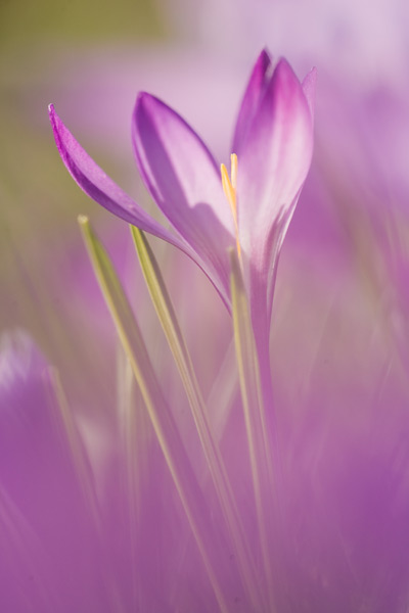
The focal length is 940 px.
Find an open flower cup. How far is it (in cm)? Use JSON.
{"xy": [211, 193], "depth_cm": 15.4}
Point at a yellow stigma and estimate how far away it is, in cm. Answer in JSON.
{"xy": [231, 193], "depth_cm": 15.8}
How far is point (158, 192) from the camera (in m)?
0.151
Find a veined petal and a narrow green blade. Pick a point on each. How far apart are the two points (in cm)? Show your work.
Veined petal: pixel (272, 172), depth ≈ 14.2 cm
Narrow green blade: pixel (252, 415), depth ≈ 14.4 cm
Gap across the image ≈ 3.7 cm
Depth gap = 14.4 − 14.2 = 0.2 cm
Distance = √(gap across the image² + depth gap²) = √(3.7² + 0.2²) = 3.7 cm
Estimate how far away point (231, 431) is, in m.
0.188
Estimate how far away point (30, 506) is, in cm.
17.2
